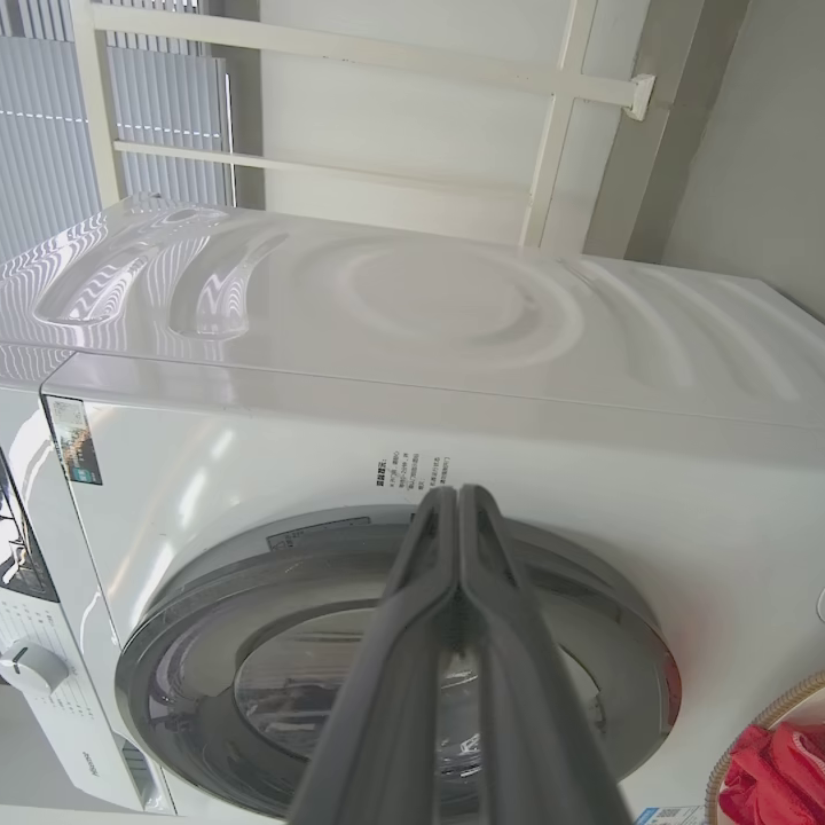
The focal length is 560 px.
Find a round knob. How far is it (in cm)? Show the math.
Location: (31, 668)
Endpoints: (4, 651), (57, 684)
Apparent size = sqrt((57 - 4)**2 + (684 - 651)**2) = 62 px
Actual size ~ 5.1 cm
Depth = focal length * actual size / apparent size = 560 * 5.1 / 62 = 46.1 cm
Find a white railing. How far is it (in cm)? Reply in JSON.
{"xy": [560, 81], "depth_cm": 105.0}
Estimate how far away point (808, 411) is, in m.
0.449
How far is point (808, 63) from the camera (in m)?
0.694
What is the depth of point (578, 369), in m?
0.469
